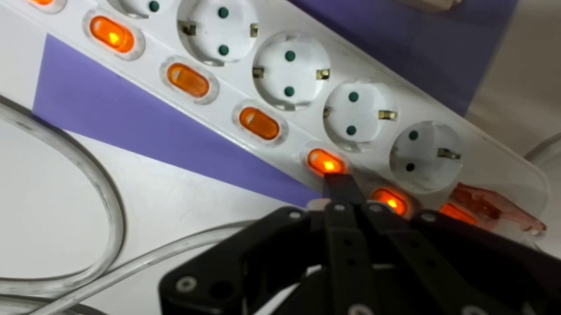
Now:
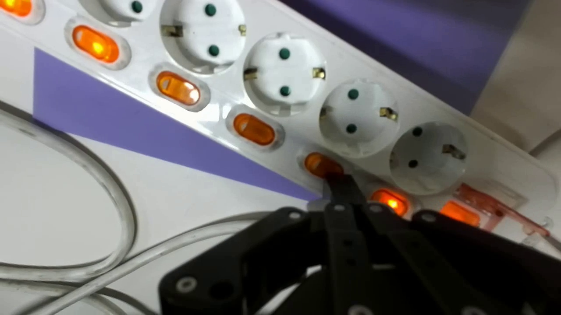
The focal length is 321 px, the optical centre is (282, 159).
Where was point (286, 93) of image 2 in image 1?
[290, 94]
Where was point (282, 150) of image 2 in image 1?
[285, 146]
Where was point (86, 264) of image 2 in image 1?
[64, 276]
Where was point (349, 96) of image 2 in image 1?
[350, 99]
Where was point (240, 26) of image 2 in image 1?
[252, 25]
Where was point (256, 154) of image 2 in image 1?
[260, 149]
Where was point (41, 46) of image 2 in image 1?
[57, 34]
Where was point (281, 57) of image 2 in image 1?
[287, 59]
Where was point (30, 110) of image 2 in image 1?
[30, 105]
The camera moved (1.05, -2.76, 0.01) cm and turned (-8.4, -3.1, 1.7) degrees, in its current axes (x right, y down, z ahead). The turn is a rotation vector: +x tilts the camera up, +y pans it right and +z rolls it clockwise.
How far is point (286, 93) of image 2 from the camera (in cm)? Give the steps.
Match in image 1: (290, 94)
Lens distortion: small
Corrected for the turn = (290, 94) rotated by (8.4, 3.1, -1.7) degrees = (305, 42)
Disparity in y = 42 - 93 = -51 px
Pixels from centre = 42 - 159 = -117 px
Depth = (focal length * move down - pixels from centre * move ahead) / disparity = (321 * (-2.76) - (-117) * 0.01) / (-51) = (-885.96 - (-1.17)) / (-51) = -884.79 / (-51) = 17.3 cm
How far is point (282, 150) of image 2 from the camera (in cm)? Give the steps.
Match in image 1: (285, 146)
Lens distortion: small
Corrected for the turn = (285, 146) rotated by (8.4, 3.1, -1.7) degrees = (302, 98)
Disparity in y = 98 - 150 = -52 px
Pixels from centre = 98 - 159 = -61 px
Depth = (focal length * move down - pixels from centre * move ahead) / disparity = (321 * (-2.76) - (-61) * 0.01) / (-52) = (-885.96 - (-0.61)) / (-52) = -885.35 / (-52) = 17.0 cm
